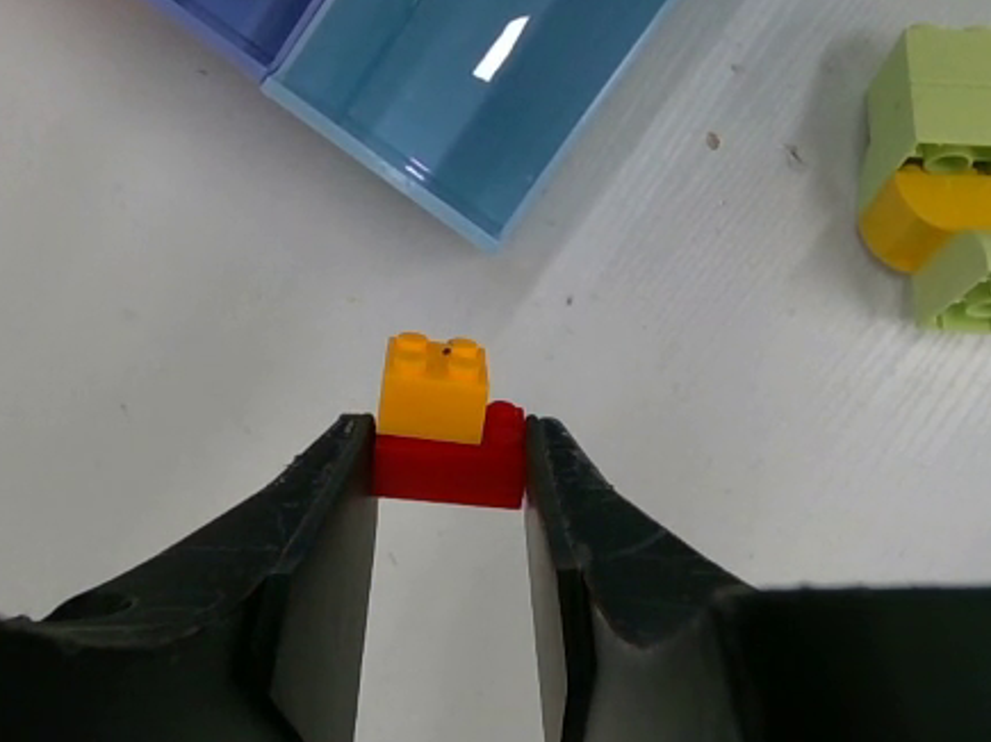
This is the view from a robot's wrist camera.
### Suppose someone rolled the lime-green brick near (989, 281) directly at the orange lego near (433, 394). Would it head toward the right or left of the photo?
Left

### Turn this photo 90° to the right: does the lime-green brick near (989, 281) end up above or below the orange lego near (433, 394)?
Below

### A helper must lay a rope straight from the camera to one object. Which requires the longest rope, the lime-green brick near (989, 281) or the orange lego near (433, 394)?
The lime-green brick

